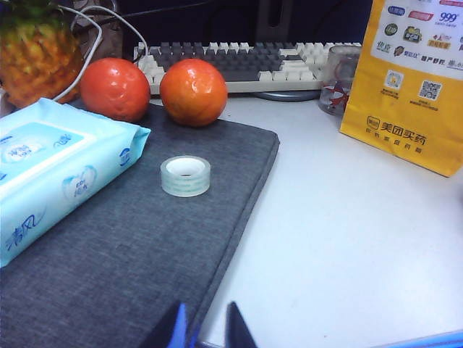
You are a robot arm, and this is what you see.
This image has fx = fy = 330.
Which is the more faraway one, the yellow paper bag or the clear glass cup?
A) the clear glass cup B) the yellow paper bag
A) the clear glass cup
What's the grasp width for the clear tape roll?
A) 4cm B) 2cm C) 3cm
A) 4cm
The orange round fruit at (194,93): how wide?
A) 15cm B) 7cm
B) 7cm
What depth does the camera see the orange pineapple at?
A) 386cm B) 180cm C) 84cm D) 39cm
D) 39cm
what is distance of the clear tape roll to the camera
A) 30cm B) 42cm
A) 30cm
